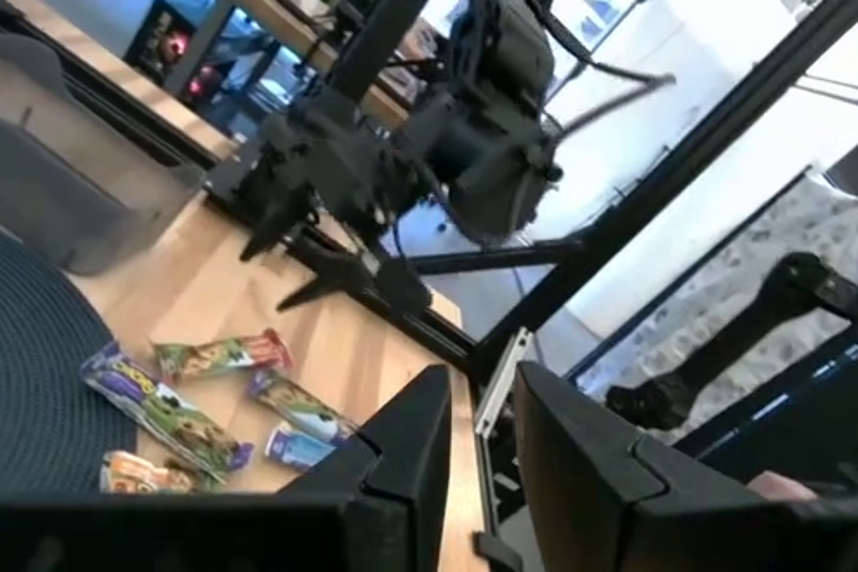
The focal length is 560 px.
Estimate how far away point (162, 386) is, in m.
0.400
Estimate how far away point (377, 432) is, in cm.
7.5
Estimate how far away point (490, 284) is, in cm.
331.9
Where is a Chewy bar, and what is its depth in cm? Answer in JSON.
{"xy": [197, 440], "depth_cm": 39.2}
